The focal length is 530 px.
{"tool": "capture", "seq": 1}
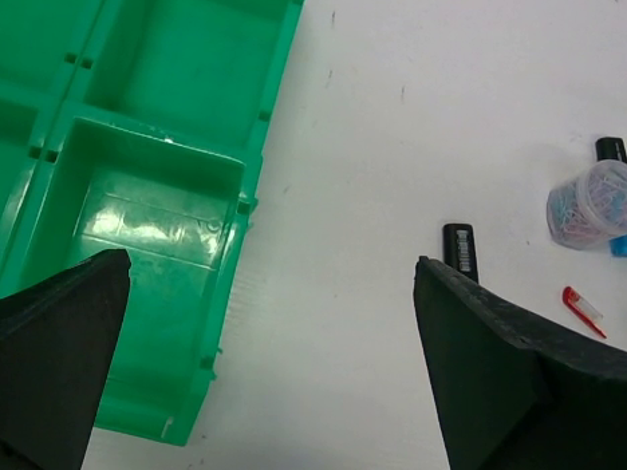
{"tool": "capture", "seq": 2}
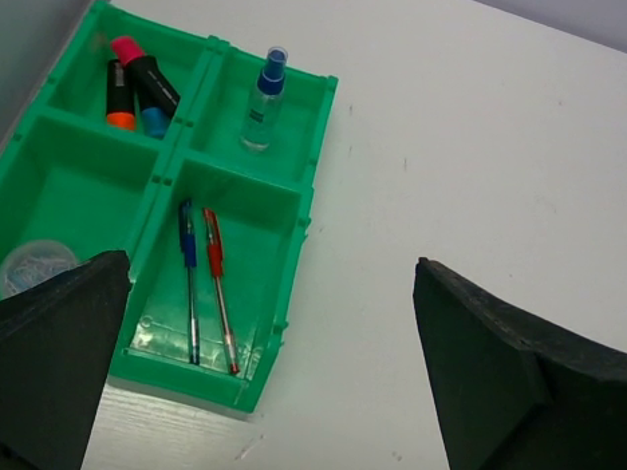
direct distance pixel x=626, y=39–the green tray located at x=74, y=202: 784 mm
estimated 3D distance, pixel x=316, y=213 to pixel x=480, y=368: 434 mm
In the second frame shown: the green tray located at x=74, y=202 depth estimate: 460 mm
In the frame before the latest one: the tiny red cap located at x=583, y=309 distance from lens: 440 mm
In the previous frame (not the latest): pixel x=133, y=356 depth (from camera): 348 mm
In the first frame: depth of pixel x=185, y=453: 351 mm
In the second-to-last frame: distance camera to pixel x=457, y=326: 112 mm
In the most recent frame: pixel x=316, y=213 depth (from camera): 529 mm
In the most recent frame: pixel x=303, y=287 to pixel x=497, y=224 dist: 235 mm
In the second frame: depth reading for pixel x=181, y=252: 467 mm
